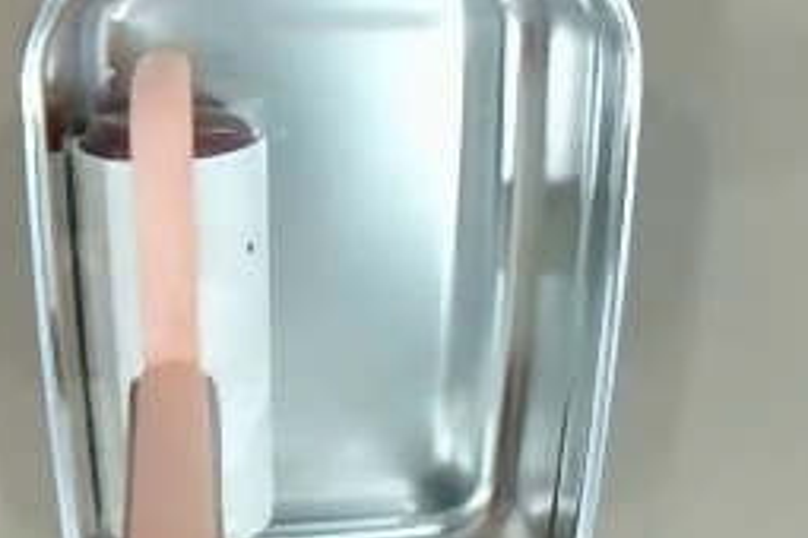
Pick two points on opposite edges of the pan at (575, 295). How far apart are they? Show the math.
True size ≈ 12.9 cm
Edge pixels: (36, 308), (619, 308)
Size in the image = 619 - 36 = 583 px
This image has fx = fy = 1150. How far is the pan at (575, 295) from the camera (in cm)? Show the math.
Distance from the camera = focal length · true size / size in the image = 1150 · 12.9 / 583 = 25.4 cm
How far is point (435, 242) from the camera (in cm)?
30.2
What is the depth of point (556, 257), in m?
0.279
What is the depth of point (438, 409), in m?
0.321
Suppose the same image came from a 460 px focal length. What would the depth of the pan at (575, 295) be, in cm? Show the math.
Distance from the camera = focal length · true size / size in the image = 460 · 12.9 / 583 = 10.2 cm
